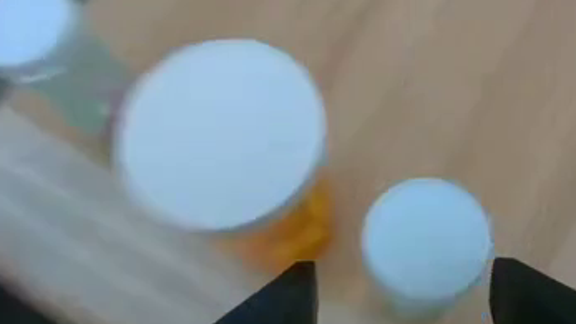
**What's the actual width across the white cap near column 221, row 130 (cm)? Digits only.**
4.4

**Range to the small white-capped bottle near column 25, row 35 (cm)? Digits only.**
13.2

**If you measured straight from the white cap near column 221, row 130 to the small white-capped bottle near column 25, row 35 with a ruler, what would you get (cm)? Digits only.**
6.3

